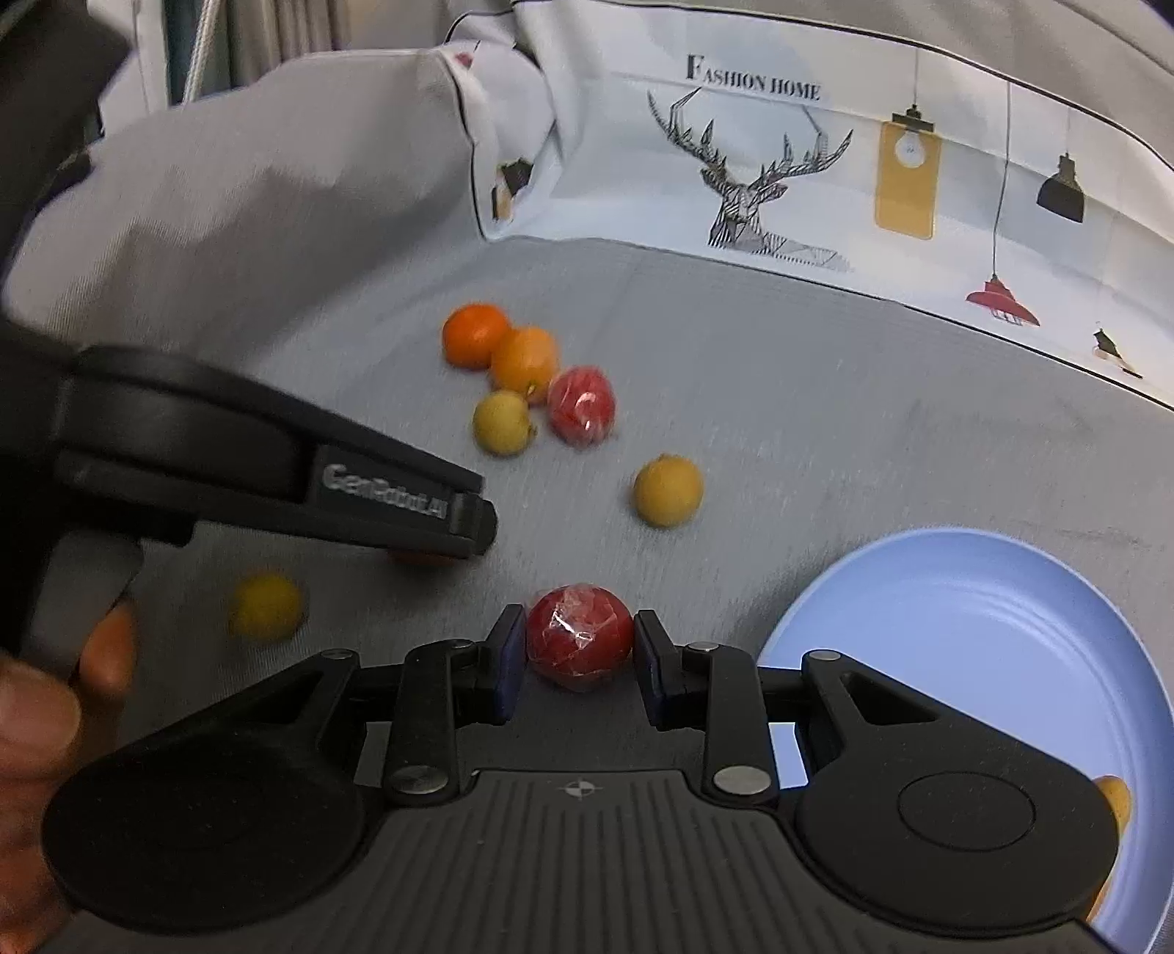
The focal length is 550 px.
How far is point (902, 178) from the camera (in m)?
0.385
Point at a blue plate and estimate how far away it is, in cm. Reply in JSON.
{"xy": [991, 632], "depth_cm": 16.3}
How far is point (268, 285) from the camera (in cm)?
23.8
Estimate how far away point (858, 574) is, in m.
0.167
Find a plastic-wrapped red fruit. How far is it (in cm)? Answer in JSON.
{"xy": [580, 635], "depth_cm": 13.5}
